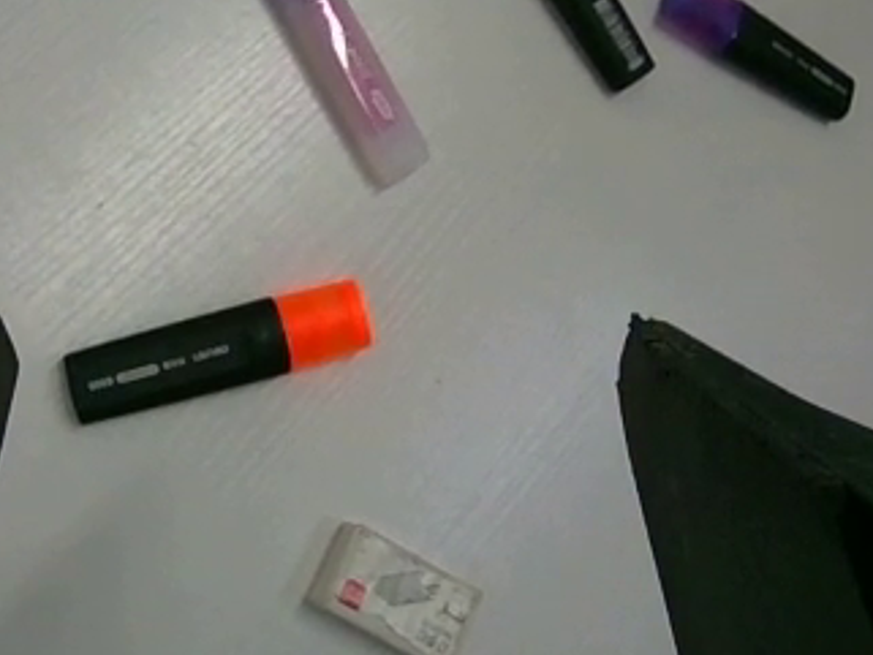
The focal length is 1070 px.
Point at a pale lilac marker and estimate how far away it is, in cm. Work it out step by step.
Pixel: (333, 47)
Endpoints: (296, 56), (358, 22)
Span in the image = sqrt((358 - 296)^2 + (56 - 22)^2) = 71 px
Physical span ≈ 2.6 cm
Distance = focal length * physical span / span in the image = 1070 * 2.6 / 71 = 39.2 cm
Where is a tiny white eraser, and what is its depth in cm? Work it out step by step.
Pixel: (376, 588)
Endpoints: (325, 558), (464, 632)
Span in the image = sqrt((464 - 325)^2 + (632 - 558)^2) = 157 px
Physical span ≈ 5.7 cm
Distance = focal length * physical span / span in the image = 1070 * 5.7 / 157 = 38.8 cm
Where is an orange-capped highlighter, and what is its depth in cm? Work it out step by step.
Pixel: (303, 330)
Endpoints: (68, 389), (366, 313)
Span in the image = sqrt((366 - 68)^2 + (389 - 313)^2) = 308 px
Physical span ≈ 10.4 cm
Distance = focal length * physical span / span in the image = 1070 * 10.4 / 308 = 36.1 cm
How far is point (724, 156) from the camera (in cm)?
46.8
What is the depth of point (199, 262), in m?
0.374
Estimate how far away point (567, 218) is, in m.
0.433
